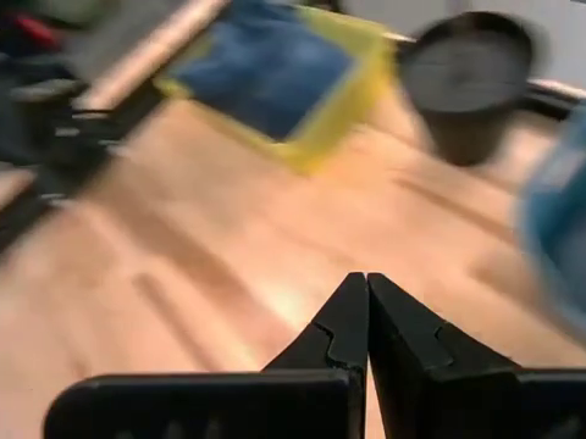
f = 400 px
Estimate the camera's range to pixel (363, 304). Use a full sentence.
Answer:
The distance from the camera to pixel (363, 304) is 8.3 centimeters.
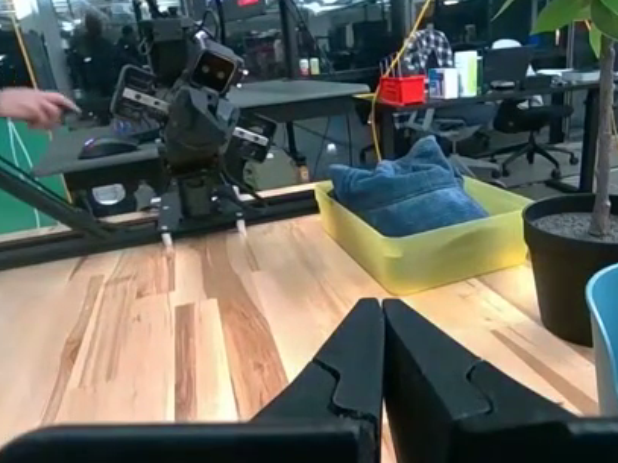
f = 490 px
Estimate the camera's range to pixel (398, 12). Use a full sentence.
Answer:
The distance from the camera to pixel (398, 12) is 344.9 centimeters.
